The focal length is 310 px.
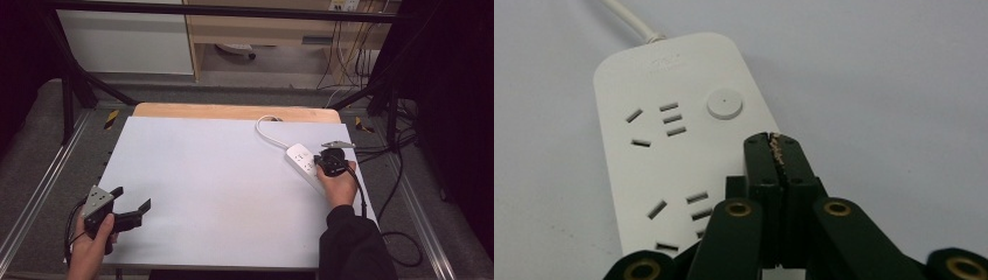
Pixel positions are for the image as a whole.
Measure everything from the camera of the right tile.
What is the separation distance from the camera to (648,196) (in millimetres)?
109

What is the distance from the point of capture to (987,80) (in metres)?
0.18

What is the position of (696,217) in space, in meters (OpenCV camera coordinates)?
(-0.015, 0.027, 0.105)

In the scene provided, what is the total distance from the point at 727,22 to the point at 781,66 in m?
0.05

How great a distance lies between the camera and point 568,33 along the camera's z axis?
0.20m

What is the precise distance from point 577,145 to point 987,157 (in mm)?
205

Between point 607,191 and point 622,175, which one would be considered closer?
point 622,175

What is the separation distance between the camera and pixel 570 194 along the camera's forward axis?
0.14 m

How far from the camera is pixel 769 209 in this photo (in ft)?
0.26

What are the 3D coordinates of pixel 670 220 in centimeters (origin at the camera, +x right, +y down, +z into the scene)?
(-2.4, 2.7, 10.4)

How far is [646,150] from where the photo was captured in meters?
0.12

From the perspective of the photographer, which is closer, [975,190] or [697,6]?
[975,190]

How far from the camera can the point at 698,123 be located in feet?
0.41

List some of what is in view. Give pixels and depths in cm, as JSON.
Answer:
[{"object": "power strip", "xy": [669, 145], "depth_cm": 12.0}]

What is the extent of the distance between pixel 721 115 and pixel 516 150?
108 millimetres

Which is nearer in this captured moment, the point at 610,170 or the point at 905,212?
the point at 610,170

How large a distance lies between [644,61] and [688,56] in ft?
0.07

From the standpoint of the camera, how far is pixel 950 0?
0.720 ft
